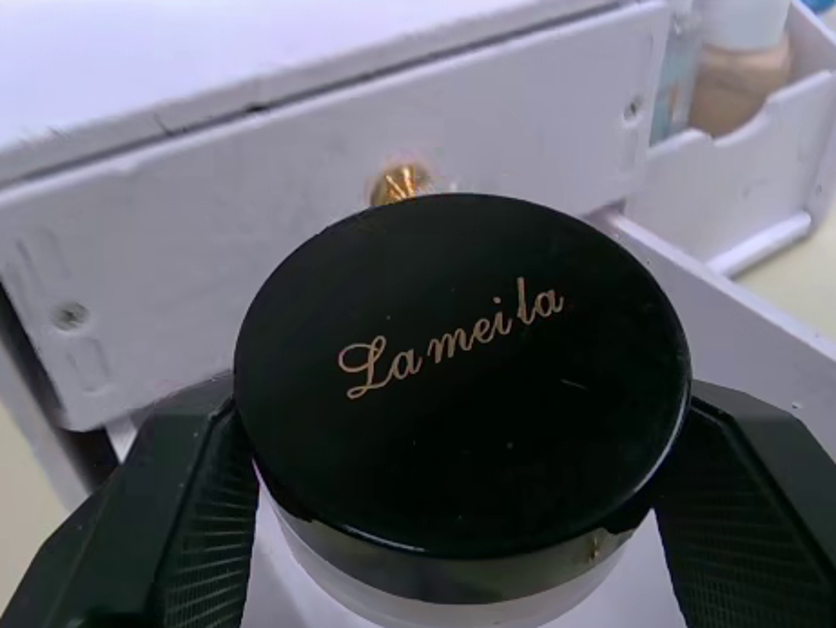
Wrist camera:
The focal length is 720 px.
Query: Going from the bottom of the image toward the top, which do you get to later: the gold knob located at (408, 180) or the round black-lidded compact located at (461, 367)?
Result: the gold knob
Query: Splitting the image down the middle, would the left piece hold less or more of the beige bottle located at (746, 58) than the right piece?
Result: less
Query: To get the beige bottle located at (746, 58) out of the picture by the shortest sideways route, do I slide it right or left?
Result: right
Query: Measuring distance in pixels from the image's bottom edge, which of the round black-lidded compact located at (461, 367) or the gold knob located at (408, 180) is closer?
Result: the round black-lidded compact
